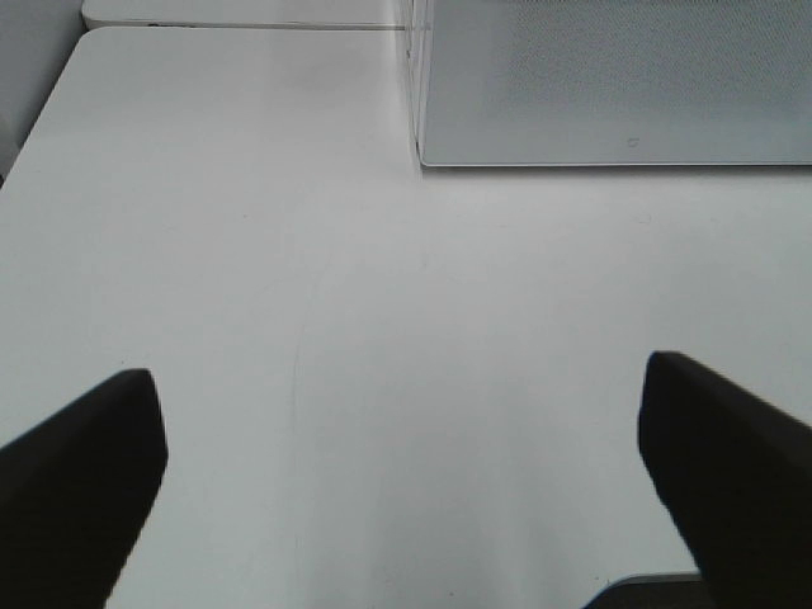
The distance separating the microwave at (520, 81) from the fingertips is 39 cm.
